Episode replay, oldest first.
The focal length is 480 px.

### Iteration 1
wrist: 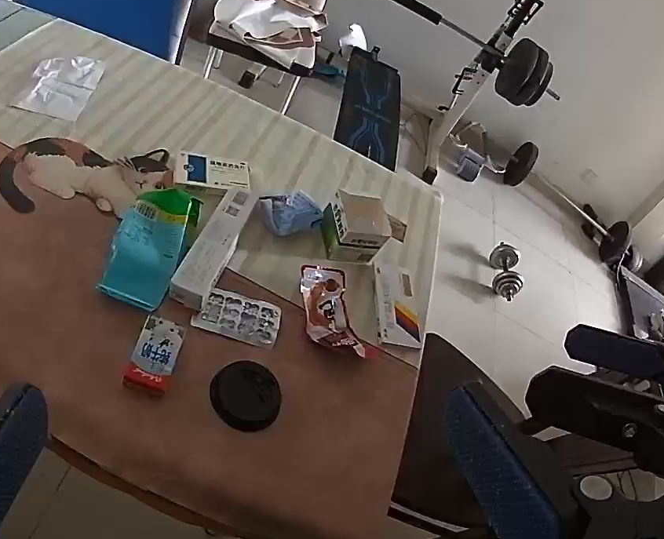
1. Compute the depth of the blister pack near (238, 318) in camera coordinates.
61.2 cm
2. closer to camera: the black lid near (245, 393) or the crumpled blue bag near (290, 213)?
The black lid
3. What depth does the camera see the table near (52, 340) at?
48.4 cm

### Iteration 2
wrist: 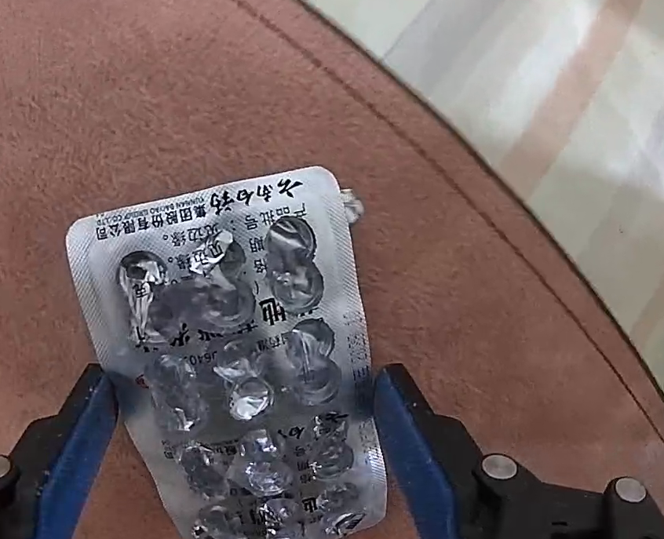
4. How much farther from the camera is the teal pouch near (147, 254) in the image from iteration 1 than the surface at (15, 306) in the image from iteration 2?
46.3 cm
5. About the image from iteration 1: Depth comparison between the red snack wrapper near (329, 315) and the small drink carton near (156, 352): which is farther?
The red snack wrapper
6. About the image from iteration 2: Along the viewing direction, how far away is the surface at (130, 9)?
9.9 cm
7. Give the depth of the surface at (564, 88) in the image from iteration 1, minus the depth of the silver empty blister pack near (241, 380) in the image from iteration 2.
223.9 cm
